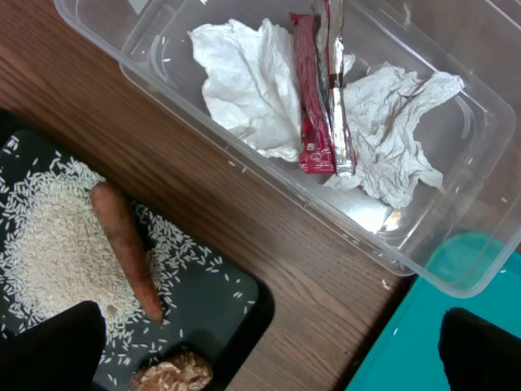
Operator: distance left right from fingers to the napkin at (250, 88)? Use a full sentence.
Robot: The lateral move that lines the hand up with the napkin at (250, 88) is 2.0 cm to the left.
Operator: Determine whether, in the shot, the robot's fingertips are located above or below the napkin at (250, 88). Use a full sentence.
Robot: In the shot, the robot's fingertips are below the napkin at (250, 88).
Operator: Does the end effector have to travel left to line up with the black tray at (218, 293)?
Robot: Yes
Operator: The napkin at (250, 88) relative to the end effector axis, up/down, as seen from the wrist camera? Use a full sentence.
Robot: Relative to where the jaws point in the wrist view, the napkin at (250, 88) is 2.4 cm up.
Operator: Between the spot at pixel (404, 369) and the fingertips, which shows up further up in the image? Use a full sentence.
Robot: In the image, the fingertips appear further up.
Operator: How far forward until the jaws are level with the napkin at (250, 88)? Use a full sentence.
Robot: For the fingertips to be even with the napkin at (250, 88), the arm must advance 23.1 cm.
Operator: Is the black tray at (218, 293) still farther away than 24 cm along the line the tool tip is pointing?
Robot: No
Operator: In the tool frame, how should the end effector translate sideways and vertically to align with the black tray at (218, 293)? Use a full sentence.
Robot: The gripper should go 4.8 cm to the left and 13.8 cm down.
